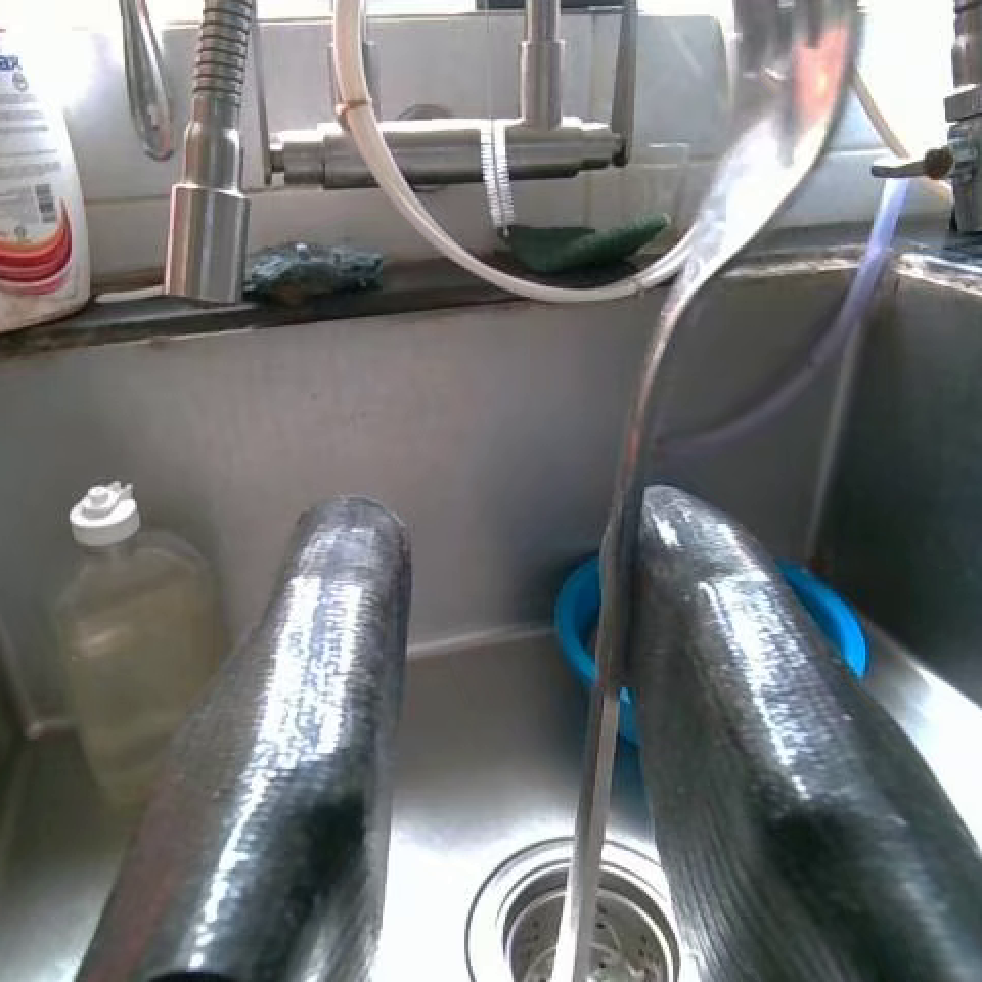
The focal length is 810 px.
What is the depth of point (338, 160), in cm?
38.6
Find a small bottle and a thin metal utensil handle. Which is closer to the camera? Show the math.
Small bottle: pixel (129, 622), depth ≈ 37.1 cm
Thin metal utensil handle: pixel (625, 614), depth ≈ 9.0 cm
Depths: 9.0 < 37.1
Answer: thin metal utensil handle
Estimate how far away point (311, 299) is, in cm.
40.2
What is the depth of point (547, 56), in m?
0.397
